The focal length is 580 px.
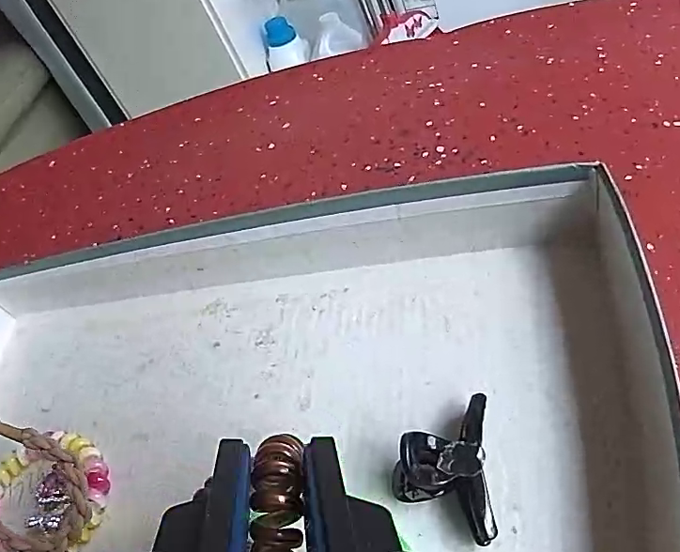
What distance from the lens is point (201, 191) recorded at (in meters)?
0.290

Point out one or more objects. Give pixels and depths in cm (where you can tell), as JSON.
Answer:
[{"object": "brown spiral hair tie", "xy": [275, 520]}, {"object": "braided tan bracelet", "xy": [23, 540]}, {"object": "pastel beaded bracelet", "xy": [88, 469]}, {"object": "grey tray", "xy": [287, 346], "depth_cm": 20.9}]

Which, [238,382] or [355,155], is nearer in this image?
[238,382]

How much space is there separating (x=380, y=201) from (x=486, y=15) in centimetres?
109.4

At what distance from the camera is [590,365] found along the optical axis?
17.0cm

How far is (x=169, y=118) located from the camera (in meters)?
0.357

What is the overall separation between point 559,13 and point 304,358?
0.255 m

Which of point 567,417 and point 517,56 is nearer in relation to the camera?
point 567,417

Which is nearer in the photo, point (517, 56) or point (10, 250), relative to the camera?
point (517, 56)

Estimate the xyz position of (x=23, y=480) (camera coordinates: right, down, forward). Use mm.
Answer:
(-130, 84, 202)

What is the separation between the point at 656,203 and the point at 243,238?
0.162 m

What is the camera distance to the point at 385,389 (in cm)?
18.7

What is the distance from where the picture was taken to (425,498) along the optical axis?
0.154m

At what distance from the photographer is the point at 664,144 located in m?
0.219

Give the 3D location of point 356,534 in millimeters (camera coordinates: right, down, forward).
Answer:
(3, 39, 82)

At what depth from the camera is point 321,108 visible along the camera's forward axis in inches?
12.09

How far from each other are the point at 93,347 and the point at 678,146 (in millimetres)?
273

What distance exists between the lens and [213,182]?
29.2cm
